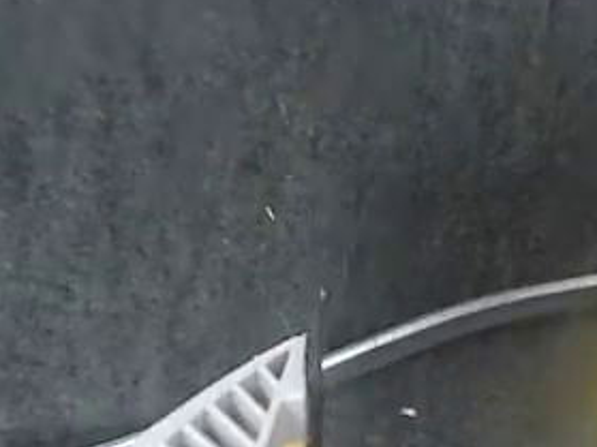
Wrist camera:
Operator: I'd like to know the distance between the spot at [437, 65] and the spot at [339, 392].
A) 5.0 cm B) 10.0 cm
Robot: A
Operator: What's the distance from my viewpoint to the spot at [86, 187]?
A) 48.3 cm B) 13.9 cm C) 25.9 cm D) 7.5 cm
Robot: B
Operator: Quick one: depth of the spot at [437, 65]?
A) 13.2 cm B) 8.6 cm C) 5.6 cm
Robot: A
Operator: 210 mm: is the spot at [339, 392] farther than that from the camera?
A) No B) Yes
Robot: A
